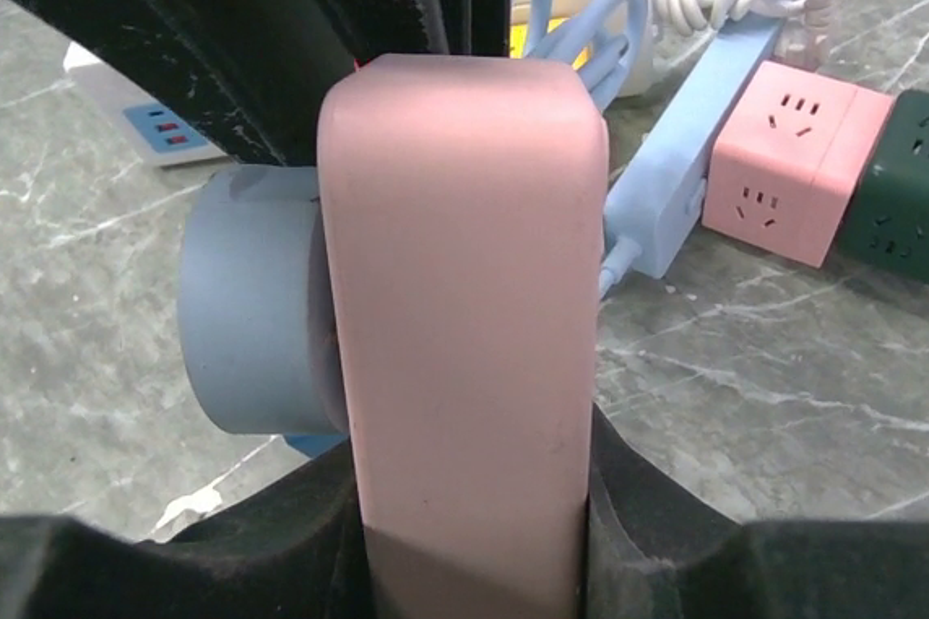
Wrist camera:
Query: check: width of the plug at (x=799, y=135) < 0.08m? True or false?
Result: true
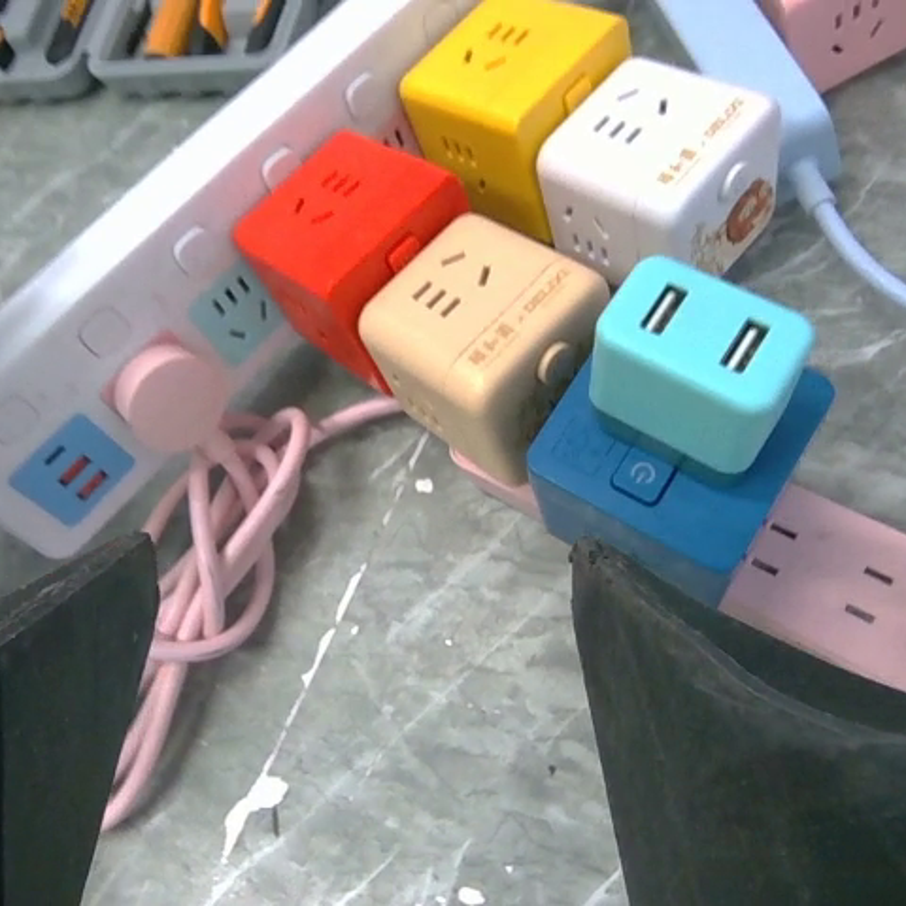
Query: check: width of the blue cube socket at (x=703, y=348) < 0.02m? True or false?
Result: false
